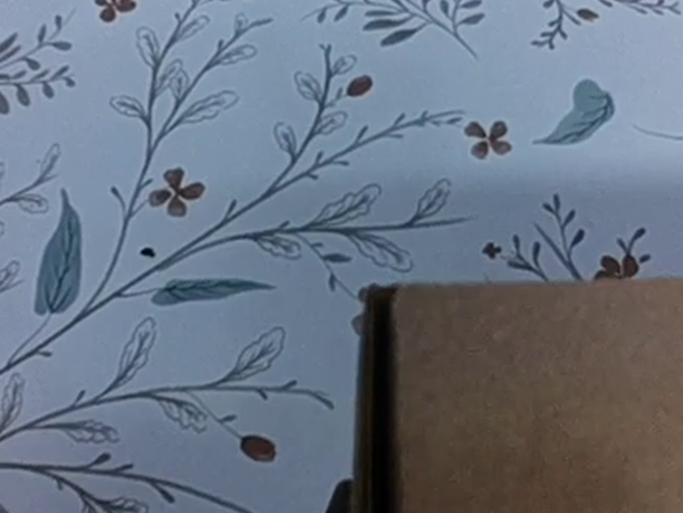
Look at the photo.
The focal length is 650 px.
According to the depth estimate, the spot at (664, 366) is 5.2cm from the camera.
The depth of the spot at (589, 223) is 15.6cm.
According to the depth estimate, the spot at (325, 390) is 14.6cm from the camera.
